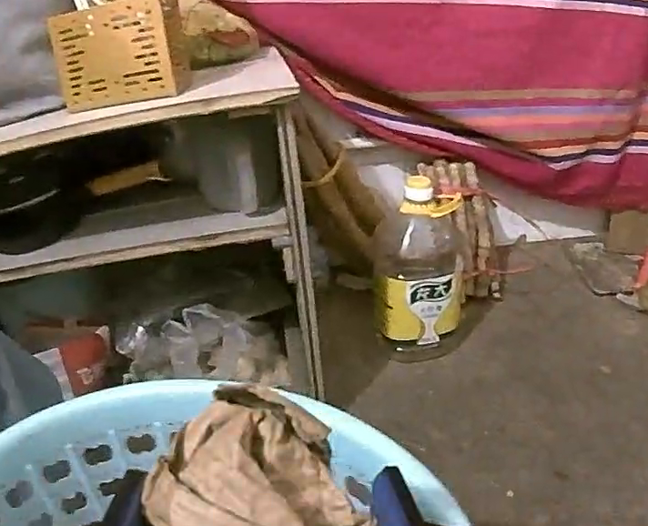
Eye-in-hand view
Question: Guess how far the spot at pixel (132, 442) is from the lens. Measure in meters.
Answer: approx. 0.257 m

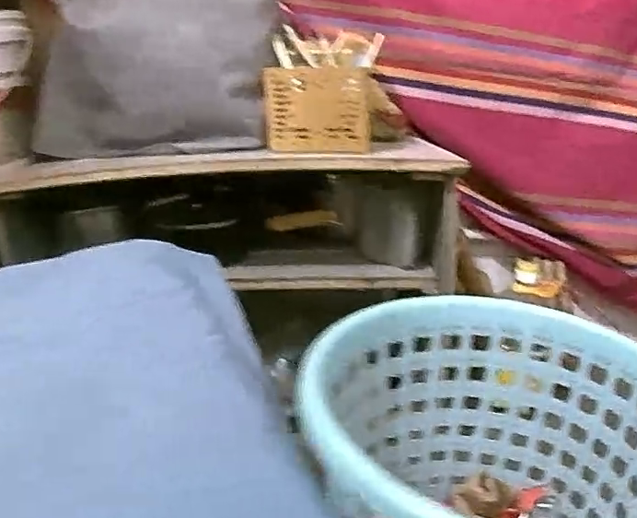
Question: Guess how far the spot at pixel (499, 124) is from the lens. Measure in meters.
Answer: approx. 1.144 m

